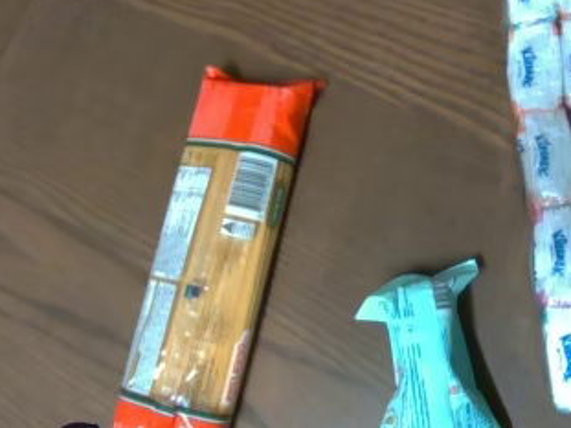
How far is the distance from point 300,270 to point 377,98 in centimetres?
13.5

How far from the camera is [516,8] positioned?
32.9 centimetres

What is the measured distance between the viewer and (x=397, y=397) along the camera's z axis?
33.8cm

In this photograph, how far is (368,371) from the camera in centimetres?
38.6

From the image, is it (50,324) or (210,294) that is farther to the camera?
(50,324)

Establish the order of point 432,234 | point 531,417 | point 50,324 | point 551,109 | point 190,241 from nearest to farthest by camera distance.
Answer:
point 551,109
point 531,417
point 432,234
point 190,241
point 50,324

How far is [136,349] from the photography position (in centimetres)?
42.0

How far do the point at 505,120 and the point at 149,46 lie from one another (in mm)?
298

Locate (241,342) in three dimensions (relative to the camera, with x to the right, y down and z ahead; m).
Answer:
(-0.028, 0.087, 0.406)

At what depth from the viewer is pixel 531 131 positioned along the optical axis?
312mm

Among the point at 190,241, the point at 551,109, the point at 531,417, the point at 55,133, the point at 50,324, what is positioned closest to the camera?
the point at 551,109

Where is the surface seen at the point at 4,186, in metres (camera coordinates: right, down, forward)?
(-0.233, -0.022, 0.547)

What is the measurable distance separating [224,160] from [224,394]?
0.16m

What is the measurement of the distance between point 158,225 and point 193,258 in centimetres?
7.2

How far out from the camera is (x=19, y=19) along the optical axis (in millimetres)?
584

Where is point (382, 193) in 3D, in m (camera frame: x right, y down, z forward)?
(0.068, -0.014, 0.410)

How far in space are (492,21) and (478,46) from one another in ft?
0.07

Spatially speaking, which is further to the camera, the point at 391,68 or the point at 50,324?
the point at 50,324

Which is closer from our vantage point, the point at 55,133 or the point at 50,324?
the point at 50,324

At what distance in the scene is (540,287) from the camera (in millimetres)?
292

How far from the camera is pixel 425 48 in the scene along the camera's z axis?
42.3 cm

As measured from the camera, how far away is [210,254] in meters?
0.41

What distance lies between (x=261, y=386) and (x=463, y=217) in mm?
180
